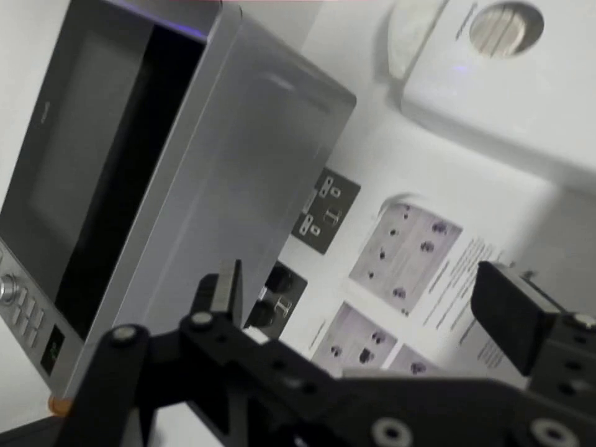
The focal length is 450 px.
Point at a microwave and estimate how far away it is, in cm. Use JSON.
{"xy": [188, 120], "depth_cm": 41.3}
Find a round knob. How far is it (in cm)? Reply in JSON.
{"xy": [3, 283], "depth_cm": 53.3}
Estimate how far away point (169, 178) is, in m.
0.432
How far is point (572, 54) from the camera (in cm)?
57.3
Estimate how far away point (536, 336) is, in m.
0.127
